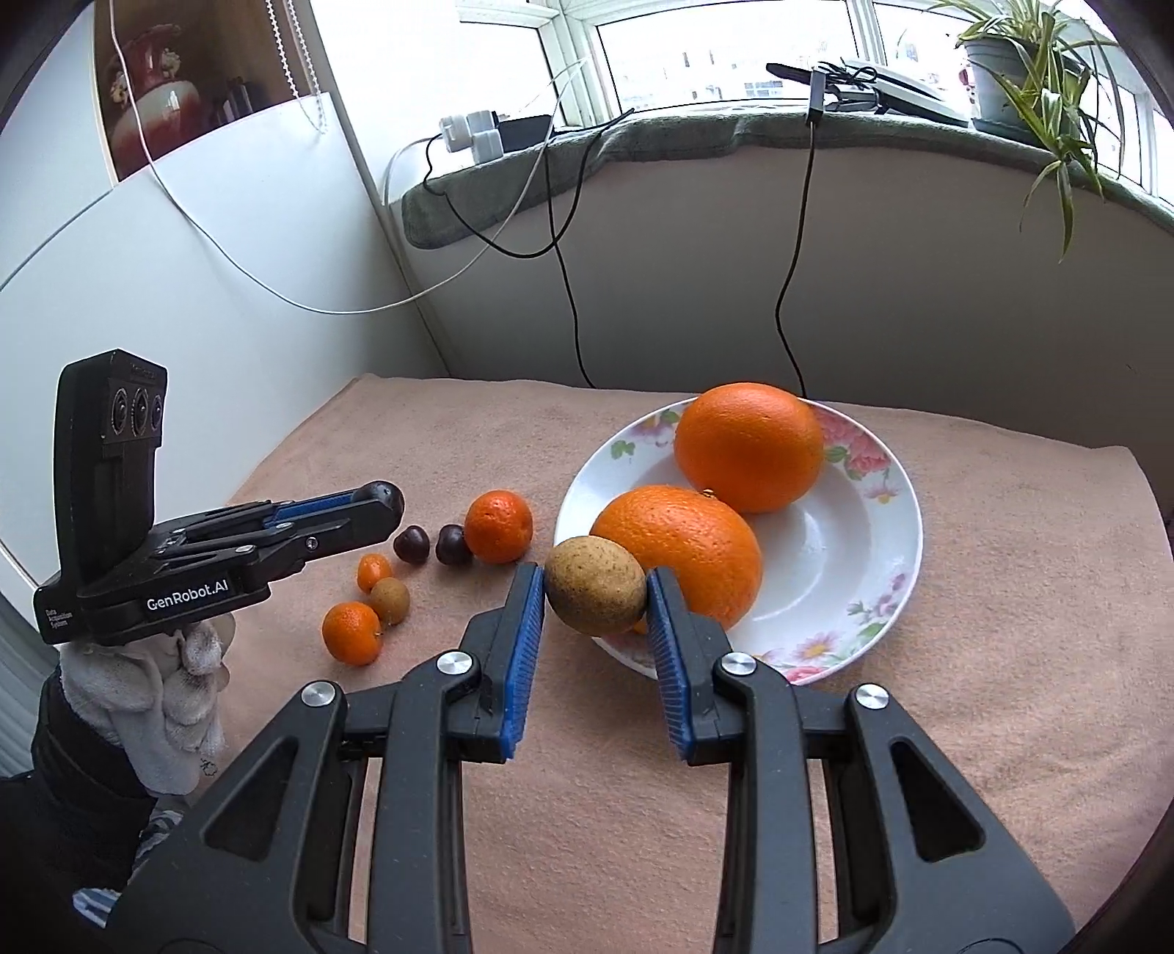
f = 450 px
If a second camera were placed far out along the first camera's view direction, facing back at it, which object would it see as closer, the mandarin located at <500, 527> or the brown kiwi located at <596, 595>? the mandarin
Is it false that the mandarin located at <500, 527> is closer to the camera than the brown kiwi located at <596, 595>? yes
